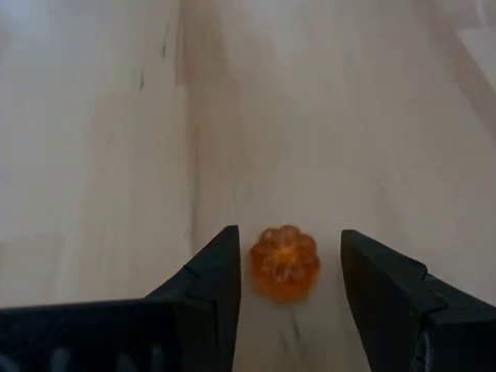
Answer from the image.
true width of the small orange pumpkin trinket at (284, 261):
2.2 centimetres
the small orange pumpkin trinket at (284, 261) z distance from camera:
10.8 centimetres
